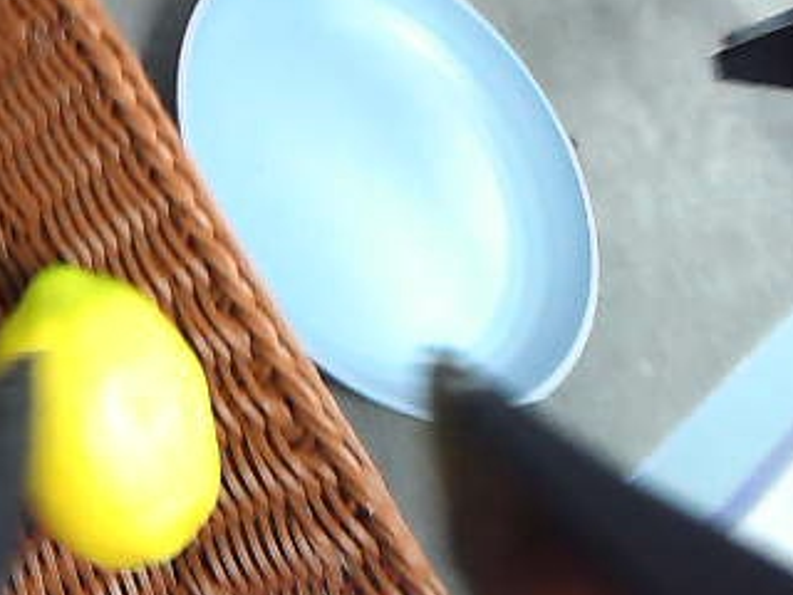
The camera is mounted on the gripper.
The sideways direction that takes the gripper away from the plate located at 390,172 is left.
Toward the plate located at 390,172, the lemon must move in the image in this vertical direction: up.
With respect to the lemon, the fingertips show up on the right side of the frame.
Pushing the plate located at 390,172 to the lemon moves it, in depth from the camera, closer
